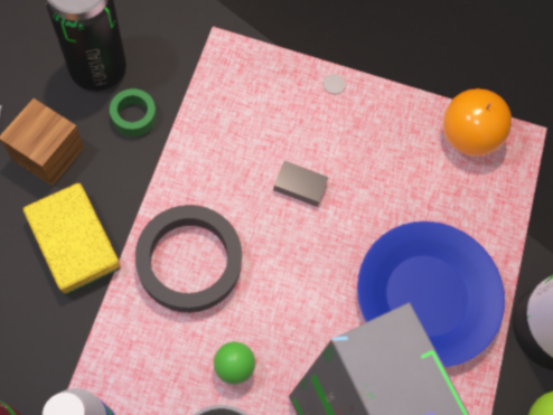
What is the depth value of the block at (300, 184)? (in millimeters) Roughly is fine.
798 mm
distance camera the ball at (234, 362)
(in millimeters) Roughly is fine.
706 mm
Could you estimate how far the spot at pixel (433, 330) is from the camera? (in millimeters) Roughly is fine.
767 mm
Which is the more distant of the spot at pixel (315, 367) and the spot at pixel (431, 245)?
the spot at pixel (431, 245)
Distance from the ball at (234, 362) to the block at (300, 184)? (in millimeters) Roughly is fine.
200 mm
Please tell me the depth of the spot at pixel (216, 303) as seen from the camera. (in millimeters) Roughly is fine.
757 mm
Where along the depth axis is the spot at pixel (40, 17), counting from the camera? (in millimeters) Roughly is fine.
864 mm
